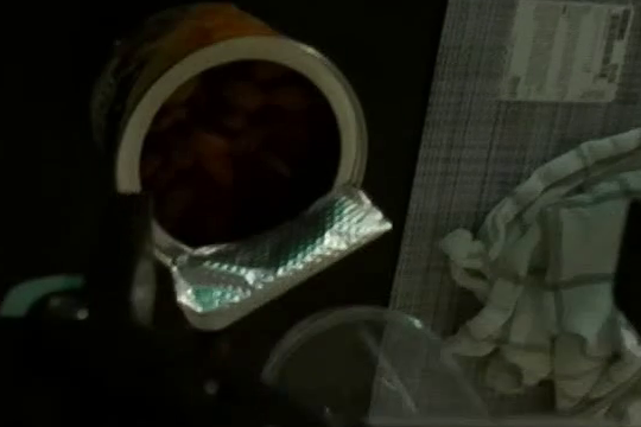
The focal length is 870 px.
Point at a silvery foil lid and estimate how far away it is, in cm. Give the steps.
Pixel: (278, 254)
Endpoints: (175, 292), (390, 223)
Apparent size = sqrt((390 - 175)^2 + (292 - 223)^2) = 226 px
Actual size: about 7.6 cm
Depth = focal length * actual size / apparent size = 870 * 7.6 / 226 = 29.3 cm
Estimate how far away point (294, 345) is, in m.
0.36
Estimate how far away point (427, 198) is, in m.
0.38
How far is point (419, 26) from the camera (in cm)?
35.5
